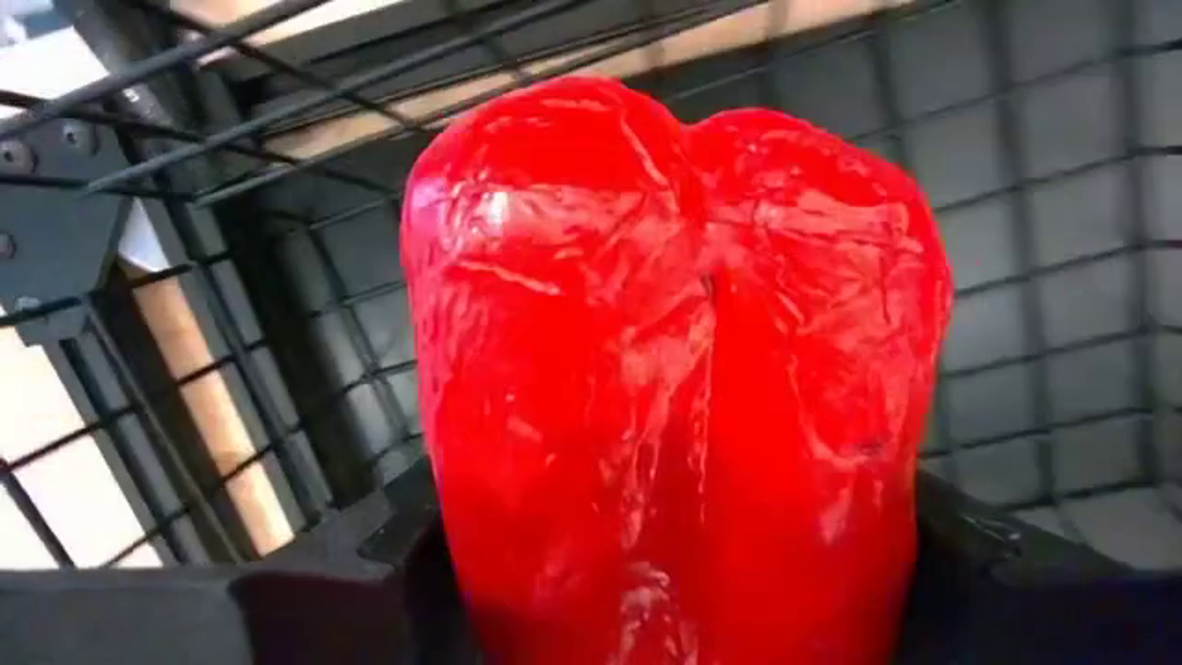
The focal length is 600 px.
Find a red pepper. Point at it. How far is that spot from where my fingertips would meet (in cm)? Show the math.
Where the fingertips would meet: pixel (651, 443), depth ~ 11.0 cm
Red pepper: pixel (678, 279), depth ~ 6.0 cm
Ahead = object depth - fingertip depth = 6.0 - 11.0 = -5.0 cm
Right of the fingertips ~ -0.2 cm
Down from the fingertips ~ -2.5 cm
Total distance = sqrt(ahead**2 + right**2 + down**2) = sqrt((-5.0)**2 + (-0.2)**2 + (-2.5)**2) = 5.6 cm
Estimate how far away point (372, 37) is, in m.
0.161
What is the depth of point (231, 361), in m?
0.185
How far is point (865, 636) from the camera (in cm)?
6.5
